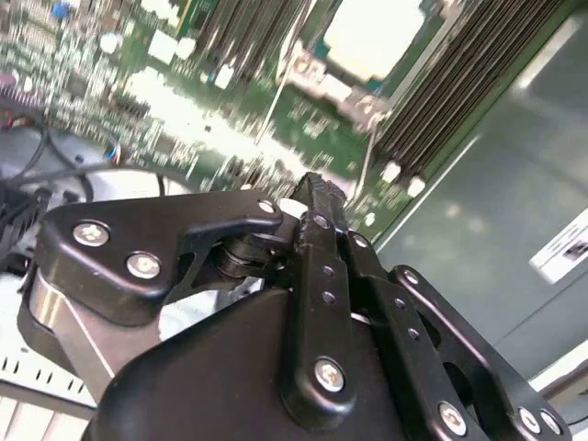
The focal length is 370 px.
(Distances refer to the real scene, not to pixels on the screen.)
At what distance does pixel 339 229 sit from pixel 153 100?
0.151 metres

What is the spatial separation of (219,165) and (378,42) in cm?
12.1

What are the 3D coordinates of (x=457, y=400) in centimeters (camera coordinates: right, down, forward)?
(3.2, 3.6, 7.1)

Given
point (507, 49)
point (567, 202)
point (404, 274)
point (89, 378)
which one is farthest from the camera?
point (507, 49)

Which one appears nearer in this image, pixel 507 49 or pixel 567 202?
pixel 567 202

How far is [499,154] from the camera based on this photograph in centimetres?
20.4

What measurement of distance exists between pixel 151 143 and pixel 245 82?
73 millimetres

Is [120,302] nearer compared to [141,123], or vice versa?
[120,302]

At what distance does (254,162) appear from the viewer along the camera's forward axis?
240 millimetres

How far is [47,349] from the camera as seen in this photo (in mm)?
75

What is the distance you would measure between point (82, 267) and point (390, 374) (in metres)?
0.064

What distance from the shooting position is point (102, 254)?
6.7 centimetres

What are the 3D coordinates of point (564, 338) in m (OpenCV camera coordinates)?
(0.100, 0.044, 0.132)

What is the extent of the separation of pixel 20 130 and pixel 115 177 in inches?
2.42

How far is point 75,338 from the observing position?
0.214ft

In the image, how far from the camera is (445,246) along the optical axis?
0.688ft

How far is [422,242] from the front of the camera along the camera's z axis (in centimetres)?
23.1

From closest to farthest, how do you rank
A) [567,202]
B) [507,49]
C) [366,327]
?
[366,327] → [567,202] → [507,49]

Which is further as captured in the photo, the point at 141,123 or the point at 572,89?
the point at 141,123

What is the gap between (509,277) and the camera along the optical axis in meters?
0.164

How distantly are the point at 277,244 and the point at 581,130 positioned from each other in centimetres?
15.5

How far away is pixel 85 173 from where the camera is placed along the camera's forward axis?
22.4 centimetres

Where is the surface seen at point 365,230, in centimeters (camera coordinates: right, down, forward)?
(5.4, 0.8, 26.9)
